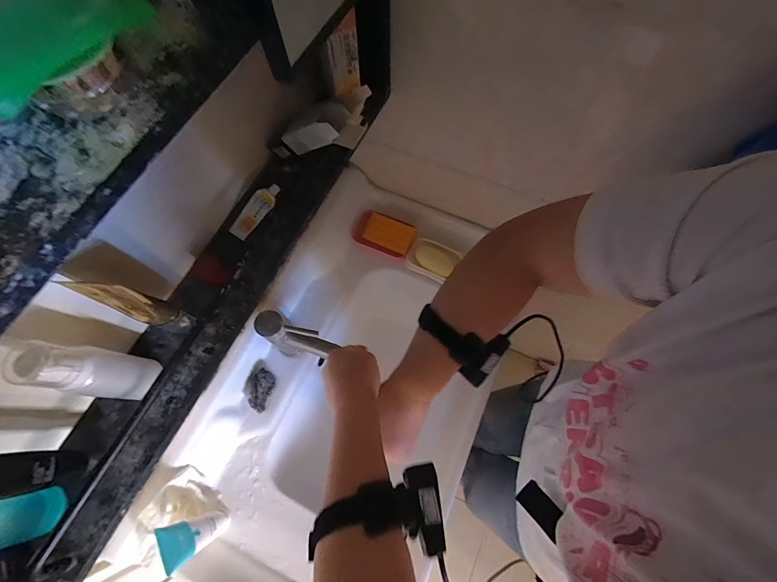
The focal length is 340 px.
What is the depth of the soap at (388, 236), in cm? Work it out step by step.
Endpoints: (356, 222), (412, 244)
Real size ≈ 13.5 cm
Apparent size = √((412 - 356)² + (244 - 222)²) = 60 px
Depth = focal length × real size / apparent size = 340 × 13.5 / 60 = 76.5 cm
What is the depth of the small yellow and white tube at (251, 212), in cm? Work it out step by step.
Endpoints: (276, 184), (233, 235)
Real size ≈ 8.9 cm
Apparent size = √((276 - 233)² + (235 - 184)²) = 67 px
Depth = focal length × real size / apparent size = 340 × 8.9 / 67 = 45.2 cm
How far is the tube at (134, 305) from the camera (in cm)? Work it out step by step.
Endpoints: (55, 281), (189, 328)
Real size ≈ 14.5 cm
Apparent size = √((189 - 55)² + (328 - 281)²) = 142 px
Depth = focal length × real size / apparent size = 340 × 14.5 / 142 = 34.7 cm
